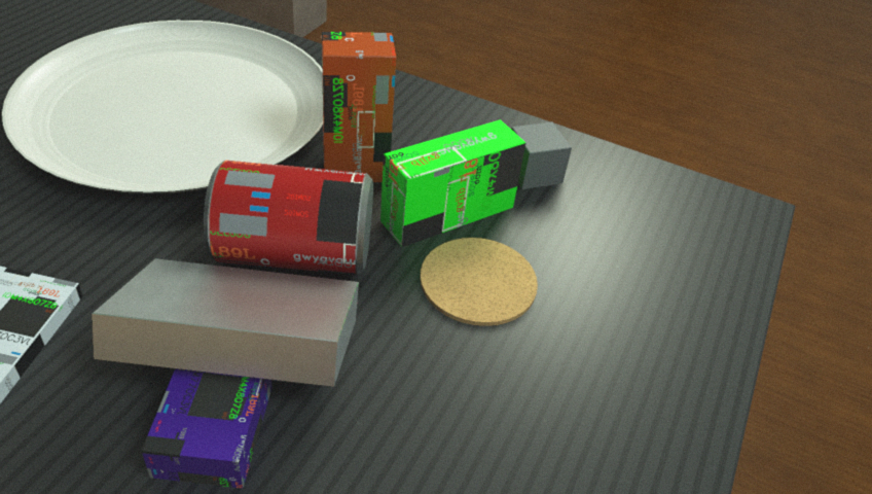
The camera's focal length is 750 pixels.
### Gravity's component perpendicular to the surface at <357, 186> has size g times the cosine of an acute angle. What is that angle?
4 degrees.

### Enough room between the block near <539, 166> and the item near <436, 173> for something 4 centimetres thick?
Nope.

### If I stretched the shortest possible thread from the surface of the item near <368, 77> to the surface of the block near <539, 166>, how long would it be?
11 centimetres.

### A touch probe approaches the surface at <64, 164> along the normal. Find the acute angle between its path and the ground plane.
66 degrees.

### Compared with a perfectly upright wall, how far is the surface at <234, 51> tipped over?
67 degrees.

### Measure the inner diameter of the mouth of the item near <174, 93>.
27 centimetres.

